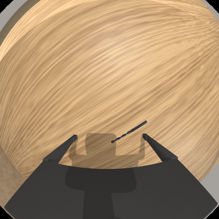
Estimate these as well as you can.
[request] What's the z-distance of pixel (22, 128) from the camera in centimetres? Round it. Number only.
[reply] 15
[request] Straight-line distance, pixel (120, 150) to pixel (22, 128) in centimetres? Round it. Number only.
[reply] 23
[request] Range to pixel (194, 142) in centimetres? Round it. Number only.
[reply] 15
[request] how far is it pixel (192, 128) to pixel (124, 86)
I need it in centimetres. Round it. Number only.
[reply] 19
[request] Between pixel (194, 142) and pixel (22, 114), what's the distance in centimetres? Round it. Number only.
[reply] 43
